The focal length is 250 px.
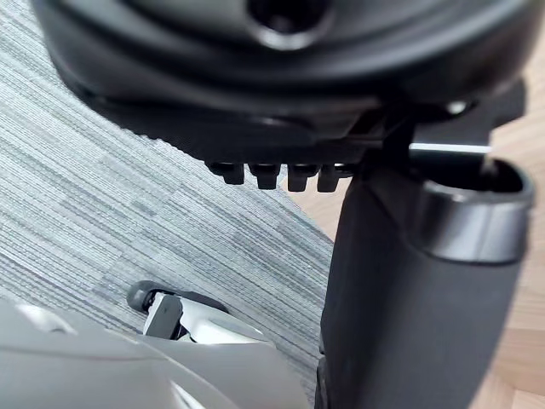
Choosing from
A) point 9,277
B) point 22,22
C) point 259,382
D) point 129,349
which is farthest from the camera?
point 22,22

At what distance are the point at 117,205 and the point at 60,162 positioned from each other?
5.28 inches

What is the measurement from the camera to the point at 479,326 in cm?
3.8

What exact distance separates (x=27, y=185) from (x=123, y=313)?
294 mm

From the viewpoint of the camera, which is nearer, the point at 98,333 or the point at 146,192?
the point at 98,333

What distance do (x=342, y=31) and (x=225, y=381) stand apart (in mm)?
139

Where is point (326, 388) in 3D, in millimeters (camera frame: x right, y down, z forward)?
(11, 42, 63)

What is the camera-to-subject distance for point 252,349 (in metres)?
0.17

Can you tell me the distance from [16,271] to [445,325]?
2.038 ft

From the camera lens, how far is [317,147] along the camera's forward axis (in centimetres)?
6.4

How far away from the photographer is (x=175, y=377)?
0.333ft

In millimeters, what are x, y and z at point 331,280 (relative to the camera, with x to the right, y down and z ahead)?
(13, 17, 69)

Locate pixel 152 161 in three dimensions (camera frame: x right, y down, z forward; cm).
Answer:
(-27.8, -12.0, 53.8)

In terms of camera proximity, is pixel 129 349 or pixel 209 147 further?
pixel 129 349

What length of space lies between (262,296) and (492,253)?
541 millimetres

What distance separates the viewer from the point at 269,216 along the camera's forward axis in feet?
1.95

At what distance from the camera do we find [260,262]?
562 mm

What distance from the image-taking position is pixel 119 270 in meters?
0.47

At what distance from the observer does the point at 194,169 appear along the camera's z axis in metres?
0.56

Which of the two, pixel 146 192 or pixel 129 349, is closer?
pixel 129 349

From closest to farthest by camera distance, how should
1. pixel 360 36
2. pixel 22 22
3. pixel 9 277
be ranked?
pixel 360 36 < pixel 9 277 < pixel 22 22

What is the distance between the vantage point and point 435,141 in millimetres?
43

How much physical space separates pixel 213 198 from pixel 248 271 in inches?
7.04
